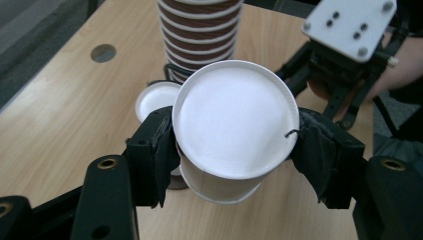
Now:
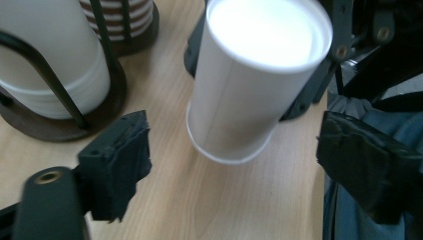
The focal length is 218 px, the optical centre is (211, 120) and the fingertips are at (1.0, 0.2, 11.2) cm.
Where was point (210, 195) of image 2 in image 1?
[273, 234]
